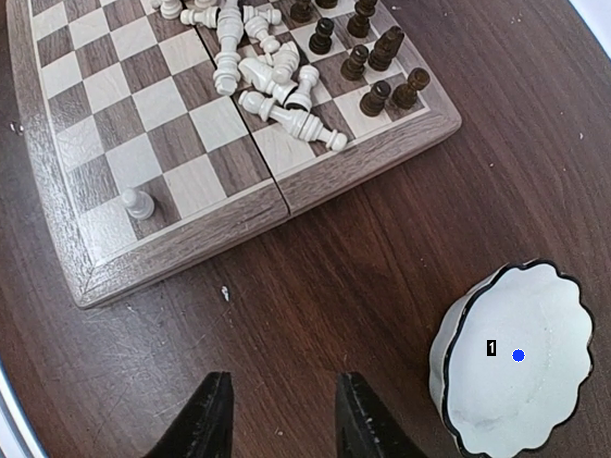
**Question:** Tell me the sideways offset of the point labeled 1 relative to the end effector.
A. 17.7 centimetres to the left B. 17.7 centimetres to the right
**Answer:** B

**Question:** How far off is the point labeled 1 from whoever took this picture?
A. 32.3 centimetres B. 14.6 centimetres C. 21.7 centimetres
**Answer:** C

